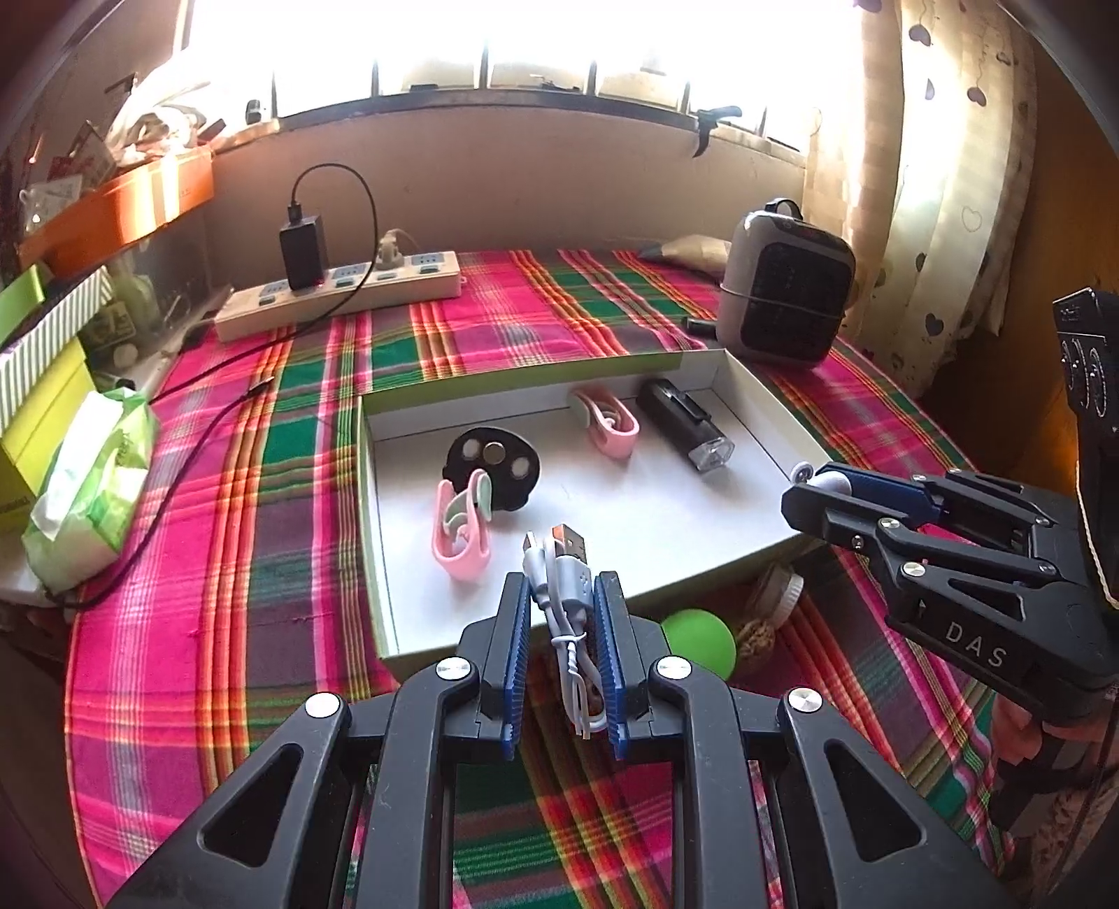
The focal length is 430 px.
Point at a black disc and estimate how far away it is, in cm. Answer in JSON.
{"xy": [494, 466], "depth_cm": 20.7}
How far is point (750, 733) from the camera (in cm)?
6.2
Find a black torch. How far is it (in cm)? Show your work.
Location: (686, 424)
Endpoints: (667, 438), (701, 408)
Size in pixels = sqrt((701 - 667)^2 + (438 - 408)^2) = 45 px
True size: about 2.7 cm
Distance from the camera = focal length * true size / size in pixels = 430 * 2.7 / 45 = 25.8 cm
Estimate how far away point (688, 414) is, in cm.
24.1
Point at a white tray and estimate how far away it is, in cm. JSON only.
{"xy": [742, 532], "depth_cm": 21.5}
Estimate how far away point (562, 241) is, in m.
0.540
